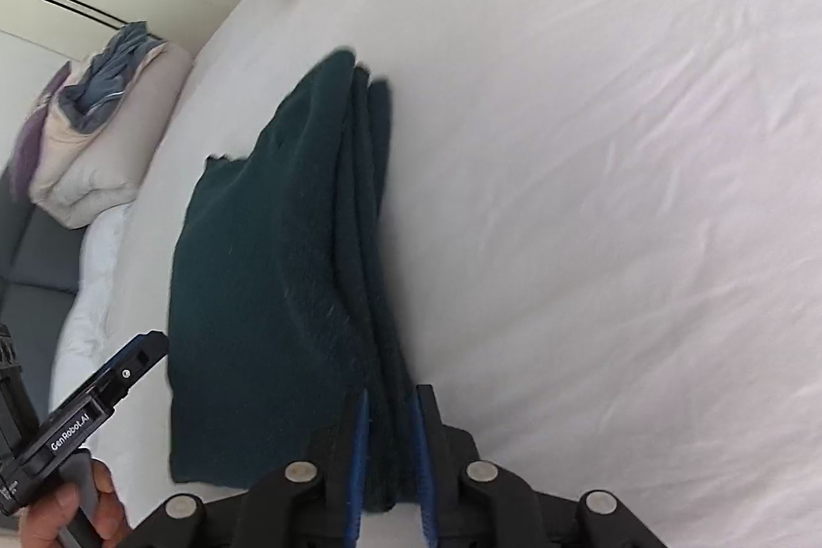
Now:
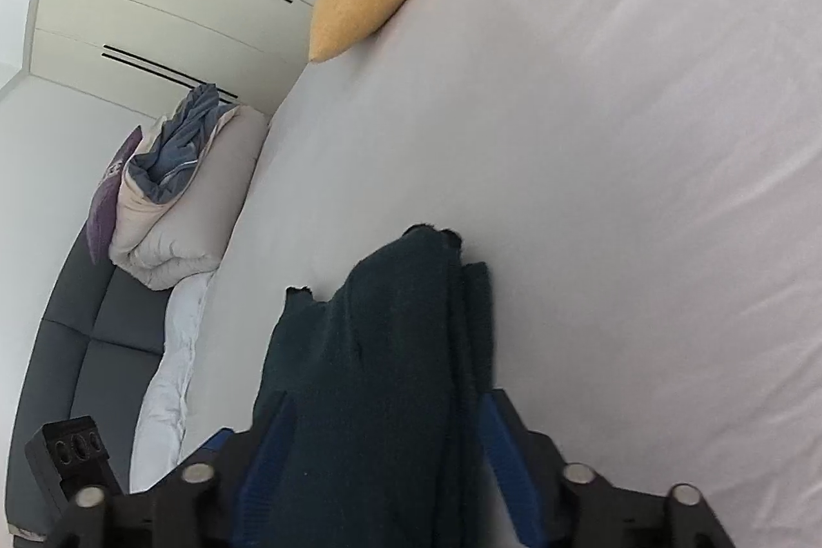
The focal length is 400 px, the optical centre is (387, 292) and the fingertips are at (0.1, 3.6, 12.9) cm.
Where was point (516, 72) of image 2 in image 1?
out of view
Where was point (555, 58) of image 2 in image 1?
out of view
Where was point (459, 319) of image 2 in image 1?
[362, 105]
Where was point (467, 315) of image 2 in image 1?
[368, 106]
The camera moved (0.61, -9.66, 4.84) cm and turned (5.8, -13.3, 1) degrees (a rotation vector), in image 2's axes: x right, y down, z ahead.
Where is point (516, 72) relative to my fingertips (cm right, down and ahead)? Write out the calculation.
Match in image 1: out of view, so can't triangulate
Estimated depth: about 22.3 cm
Right of the camera: about 8.4 cm
Down from the camera: about -14.4 cm
From the fingertips = (right, down, depth) - fingertips = (8.4, -14.4, 22.3) - (0.1, 3.6, 12.9) = (8.3, -18.0, 9.4) cm
Would the fingertips close on that exact spot? no
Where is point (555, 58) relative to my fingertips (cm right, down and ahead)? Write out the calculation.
Match in image 1: out of view, so can't triangulate
Estimated depth: about 19.2 cm
Right of the camera: about 10.0 cm
Down from the camera: about -13.8 cm
From the fingertips = (right, down, depth) - fingertips = (10.0, -13.8, 19.2) - (0.1, 3.6, 12.9) = (9.9, -17.4, 6.3) cm
Would the fingertips close on that exact spot? no
